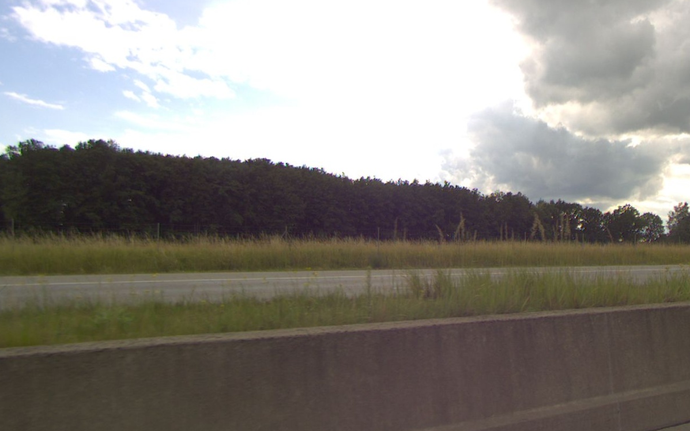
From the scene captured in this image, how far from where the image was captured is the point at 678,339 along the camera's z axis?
4.42 meters

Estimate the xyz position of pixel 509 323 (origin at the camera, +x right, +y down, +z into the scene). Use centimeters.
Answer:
(112, 70, 373)

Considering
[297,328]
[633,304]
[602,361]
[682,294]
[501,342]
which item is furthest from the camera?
[682,294]

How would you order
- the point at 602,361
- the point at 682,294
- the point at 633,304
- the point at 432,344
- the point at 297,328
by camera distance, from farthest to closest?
the point at 682,294 → the point at 633,304 → the point at 602,361 → the point at 432,344 → the point at 297,328

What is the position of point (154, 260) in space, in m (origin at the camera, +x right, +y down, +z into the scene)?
(-7.43, 1.73, 23.72)

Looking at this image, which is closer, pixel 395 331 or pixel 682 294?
pixel 395 331

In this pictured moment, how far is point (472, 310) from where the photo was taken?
12.9 ft

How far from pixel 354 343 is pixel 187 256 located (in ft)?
72.6

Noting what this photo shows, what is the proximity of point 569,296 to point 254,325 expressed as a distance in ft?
8.13

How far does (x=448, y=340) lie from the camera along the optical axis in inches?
139

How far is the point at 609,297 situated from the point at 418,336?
2042mm

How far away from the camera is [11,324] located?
334cm

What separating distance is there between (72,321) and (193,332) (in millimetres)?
915

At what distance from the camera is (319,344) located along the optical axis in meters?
3.19

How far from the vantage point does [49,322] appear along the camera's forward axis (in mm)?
3305

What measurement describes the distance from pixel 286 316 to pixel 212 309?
0.88m

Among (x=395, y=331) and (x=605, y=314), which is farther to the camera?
(x=605, y=314)

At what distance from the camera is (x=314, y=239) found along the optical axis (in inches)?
1082

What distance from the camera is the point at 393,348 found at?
3.35 metres

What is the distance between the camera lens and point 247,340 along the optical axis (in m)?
3.02

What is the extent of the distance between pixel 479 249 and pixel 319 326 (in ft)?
95.4

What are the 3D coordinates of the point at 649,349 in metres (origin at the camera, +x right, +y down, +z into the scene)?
(2.44, 1.03, 4.25)

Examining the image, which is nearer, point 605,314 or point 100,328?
point 100,328
